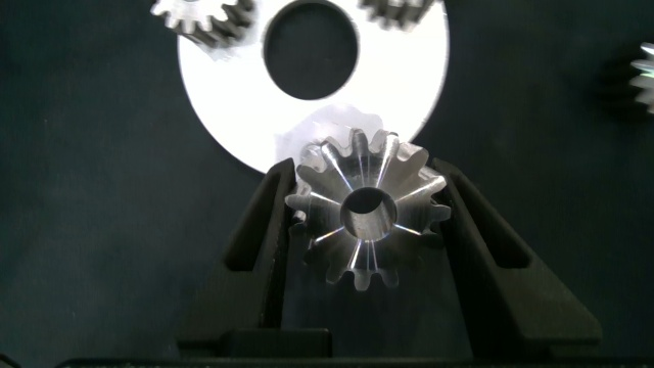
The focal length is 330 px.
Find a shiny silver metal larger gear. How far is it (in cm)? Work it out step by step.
Location: (369, 185)
Opposite edges: (314, 261), (413, 144)
Apparent span = √((413 − 314)² + (261 − 144)²) = 153 px
Physical span ≈ 4.6 cm
Distance = focal length × physical span / apparent span = 330 × 4.6 / 153 = 9.9 cm
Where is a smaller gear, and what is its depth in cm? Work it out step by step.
Location: (209, 20)
Opposite edges: (166, 24), (249, 24)
Apparent span = 249 − 166 = 83 px
Physical span ≈ 3.9 cm
Distance = focal length × physical span / apparent span = 330 × 3.9 / 83 = 15.5 cm
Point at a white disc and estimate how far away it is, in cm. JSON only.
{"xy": [262, 123], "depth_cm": 17.4}
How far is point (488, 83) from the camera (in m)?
0.17
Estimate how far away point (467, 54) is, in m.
0.17
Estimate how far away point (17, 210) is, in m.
0.19
